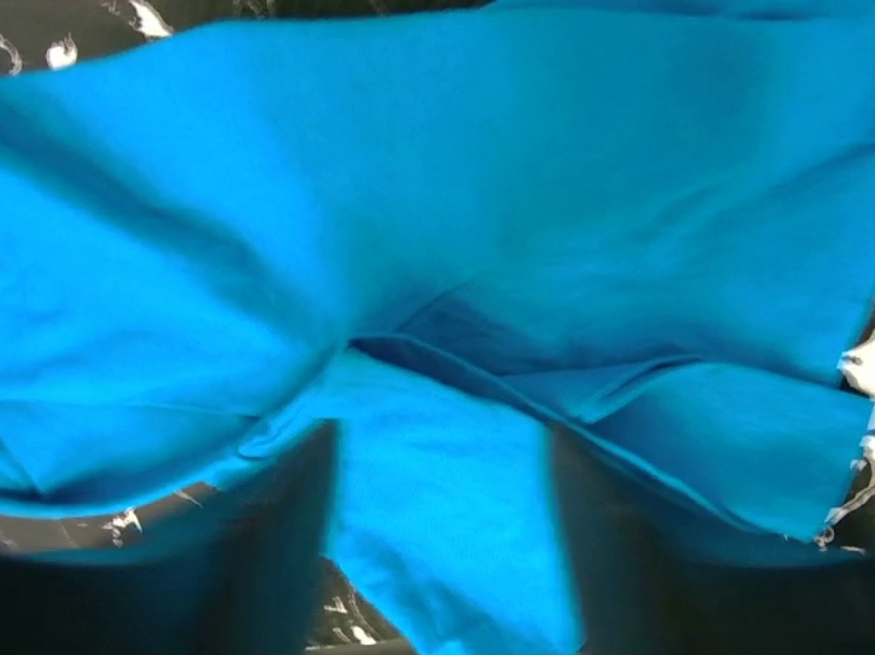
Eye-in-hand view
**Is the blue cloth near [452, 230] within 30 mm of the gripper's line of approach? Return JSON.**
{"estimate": true}

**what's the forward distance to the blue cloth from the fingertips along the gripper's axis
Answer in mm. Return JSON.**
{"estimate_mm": 68}

